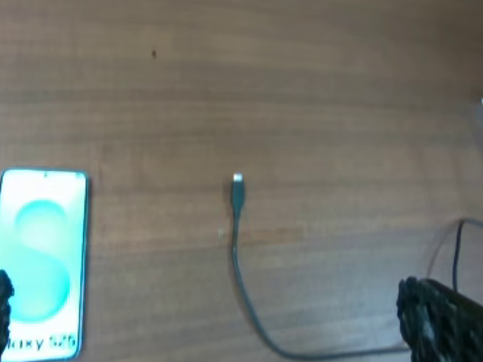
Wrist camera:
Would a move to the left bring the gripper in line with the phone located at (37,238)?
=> Yes
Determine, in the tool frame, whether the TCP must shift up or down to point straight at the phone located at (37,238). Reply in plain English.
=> In the gripper's frame, the vertical direction toward the phone located at (37,238) is down.
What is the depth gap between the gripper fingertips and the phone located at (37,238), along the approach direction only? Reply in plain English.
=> The along-axis distance from the fingertips to the phone located at (37,238) works out to 19.5 cm.
